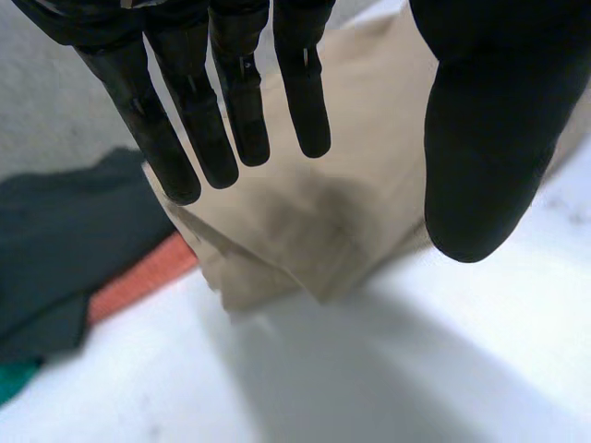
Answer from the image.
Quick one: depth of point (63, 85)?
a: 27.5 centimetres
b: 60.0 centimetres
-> b
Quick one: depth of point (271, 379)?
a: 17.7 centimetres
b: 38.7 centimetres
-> a
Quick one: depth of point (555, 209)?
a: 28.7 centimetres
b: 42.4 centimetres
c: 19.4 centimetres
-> c
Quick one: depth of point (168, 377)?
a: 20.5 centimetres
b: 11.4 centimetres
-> a
